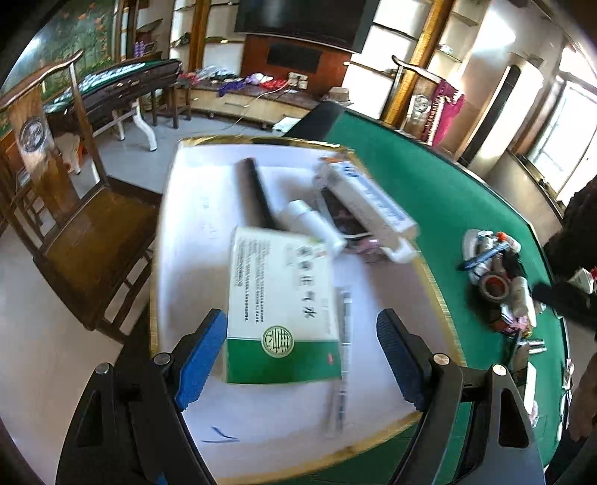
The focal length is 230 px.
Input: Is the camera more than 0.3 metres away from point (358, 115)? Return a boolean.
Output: True
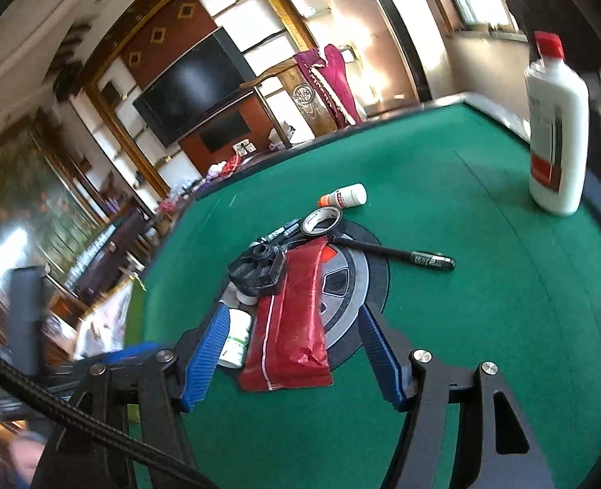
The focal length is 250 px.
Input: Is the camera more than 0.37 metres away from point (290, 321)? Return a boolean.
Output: False
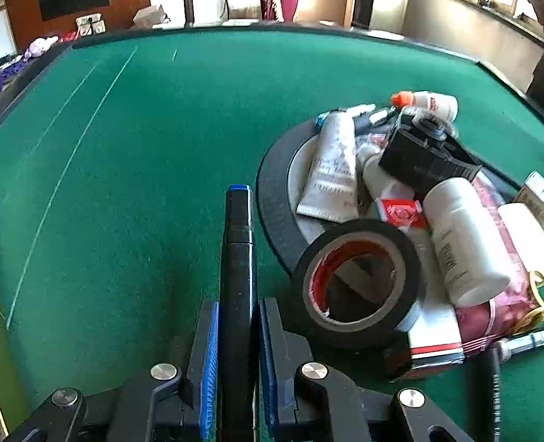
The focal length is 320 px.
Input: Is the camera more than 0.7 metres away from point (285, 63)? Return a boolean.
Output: False
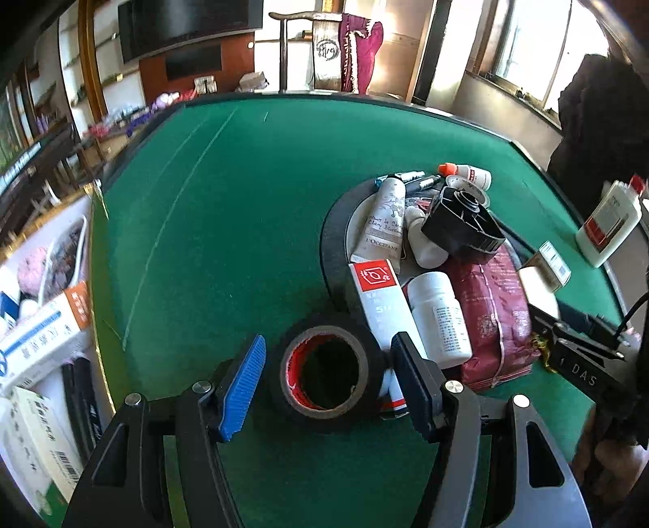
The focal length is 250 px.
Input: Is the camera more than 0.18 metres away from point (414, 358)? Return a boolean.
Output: False
